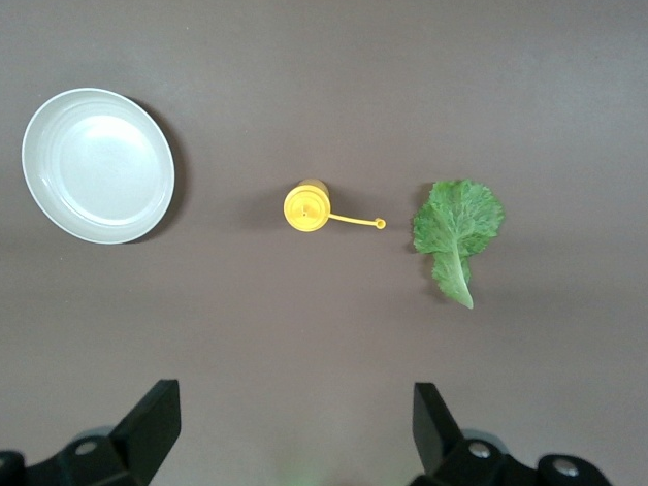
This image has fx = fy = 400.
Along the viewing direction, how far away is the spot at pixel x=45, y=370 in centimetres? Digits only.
61.7
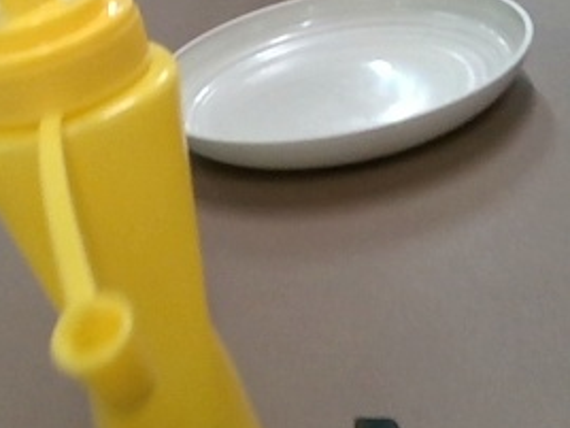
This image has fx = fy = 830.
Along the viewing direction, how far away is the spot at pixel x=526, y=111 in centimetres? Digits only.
39.2
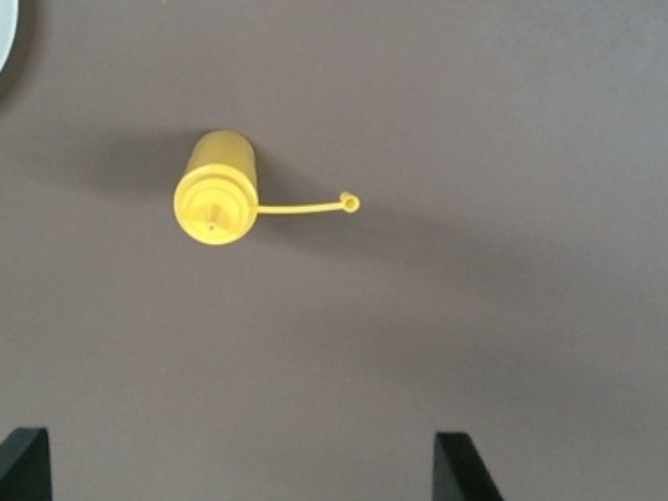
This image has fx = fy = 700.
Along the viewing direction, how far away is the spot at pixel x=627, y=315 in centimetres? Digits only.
59.7
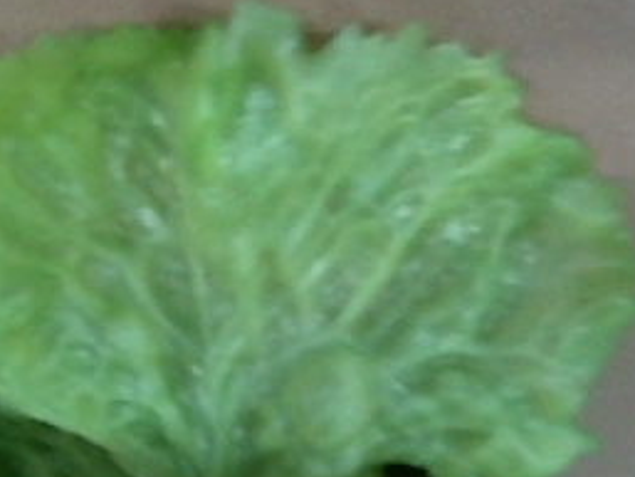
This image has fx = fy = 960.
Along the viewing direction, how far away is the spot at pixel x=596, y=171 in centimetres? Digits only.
14.5
